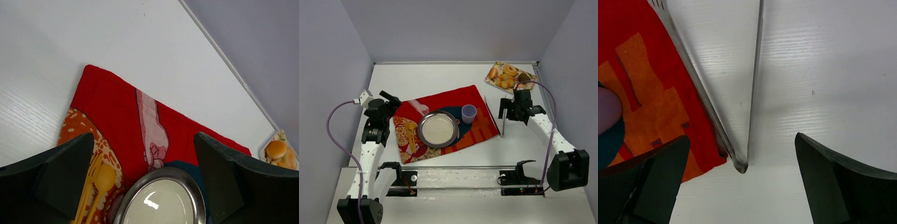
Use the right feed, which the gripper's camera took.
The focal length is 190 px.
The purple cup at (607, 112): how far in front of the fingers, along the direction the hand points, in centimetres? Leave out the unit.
6.4
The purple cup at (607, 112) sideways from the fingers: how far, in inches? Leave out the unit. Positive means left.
6.6
